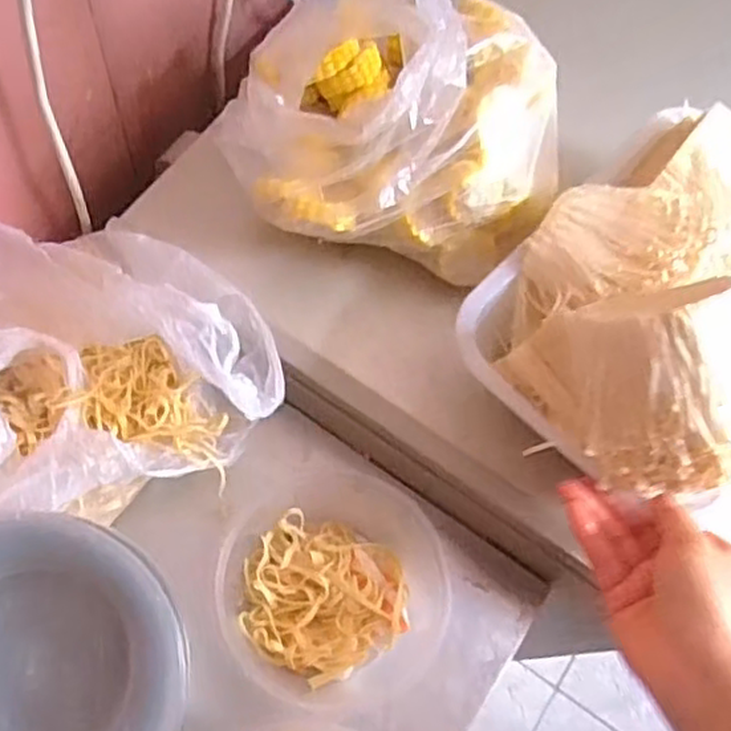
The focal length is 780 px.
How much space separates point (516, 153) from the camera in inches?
22.17

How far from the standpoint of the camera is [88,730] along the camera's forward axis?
439 millimetres

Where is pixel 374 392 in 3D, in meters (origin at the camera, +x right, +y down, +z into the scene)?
(0.006, 0.020, 0.578)

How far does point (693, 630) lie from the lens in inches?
15.94

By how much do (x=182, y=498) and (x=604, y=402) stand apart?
0.332 metres

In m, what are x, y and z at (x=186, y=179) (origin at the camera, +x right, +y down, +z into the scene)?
(-0.140, -0.145, 0.603)

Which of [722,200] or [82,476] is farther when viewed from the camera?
[722,200]

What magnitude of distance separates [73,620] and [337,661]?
19.4 cm

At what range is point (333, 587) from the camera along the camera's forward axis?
0.541 metres

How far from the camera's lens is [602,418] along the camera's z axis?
0.467m

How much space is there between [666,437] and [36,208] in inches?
19.67

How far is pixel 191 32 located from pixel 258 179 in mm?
192

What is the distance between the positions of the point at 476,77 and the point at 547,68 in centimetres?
5.3

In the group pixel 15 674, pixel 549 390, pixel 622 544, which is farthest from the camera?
pixel 549 390

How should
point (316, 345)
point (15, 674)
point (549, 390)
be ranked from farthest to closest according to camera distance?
1. point (316, 345)
2. point (549, 390)
3. point (15, 674)

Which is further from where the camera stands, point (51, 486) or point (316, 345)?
point (316, 345)

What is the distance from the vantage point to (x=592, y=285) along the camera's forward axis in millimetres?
520

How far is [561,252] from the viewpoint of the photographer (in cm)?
52.1

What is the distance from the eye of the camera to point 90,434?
477 millimetres

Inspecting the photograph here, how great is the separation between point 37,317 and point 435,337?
278mm

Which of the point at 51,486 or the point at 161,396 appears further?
the point at 161,396

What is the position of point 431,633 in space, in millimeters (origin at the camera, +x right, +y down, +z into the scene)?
(50, 203, 593)

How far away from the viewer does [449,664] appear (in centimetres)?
58.7
